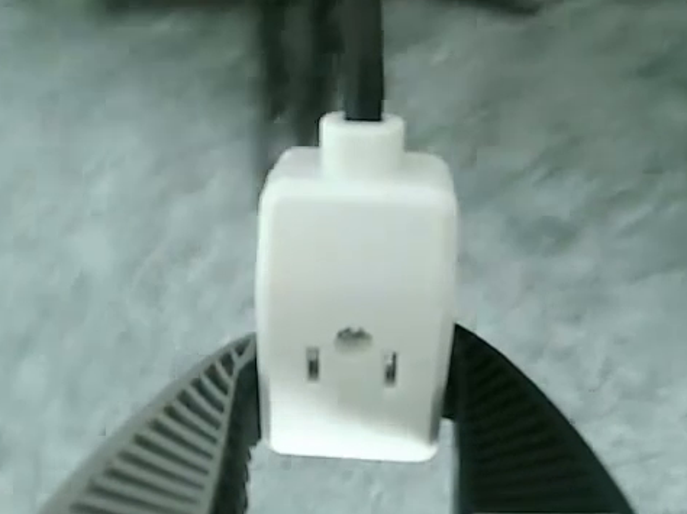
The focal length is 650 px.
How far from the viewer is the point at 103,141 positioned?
0.19 metres

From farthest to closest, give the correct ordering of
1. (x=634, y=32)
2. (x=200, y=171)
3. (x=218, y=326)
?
(x=218, y=326) > (x=200, y=171) > (x=634, y=32)

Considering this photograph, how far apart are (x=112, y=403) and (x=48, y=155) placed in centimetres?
8.6

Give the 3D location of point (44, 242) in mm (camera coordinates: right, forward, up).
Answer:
(-91, 202, 4)

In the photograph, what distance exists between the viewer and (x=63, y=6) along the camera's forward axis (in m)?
0.17

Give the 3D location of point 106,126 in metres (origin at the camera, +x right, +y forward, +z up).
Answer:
(-0.067, 0.186, 0.037)

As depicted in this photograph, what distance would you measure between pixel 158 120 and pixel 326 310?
105 mm

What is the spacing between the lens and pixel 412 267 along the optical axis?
102mm

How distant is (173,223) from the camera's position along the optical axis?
0.20 meters

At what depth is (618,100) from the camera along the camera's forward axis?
17.7 cm

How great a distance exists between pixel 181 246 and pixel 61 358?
59mm

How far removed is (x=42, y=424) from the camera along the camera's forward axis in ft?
0.75

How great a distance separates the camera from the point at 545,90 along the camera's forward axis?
0.18 meters

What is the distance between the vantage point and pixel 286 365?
109 millimetres

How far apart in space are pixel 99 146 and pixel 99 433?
0.334 feet

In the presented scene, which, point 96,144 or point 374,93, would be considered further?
point 96,144

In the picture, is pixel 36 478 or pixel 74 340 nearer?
pixel 74 340
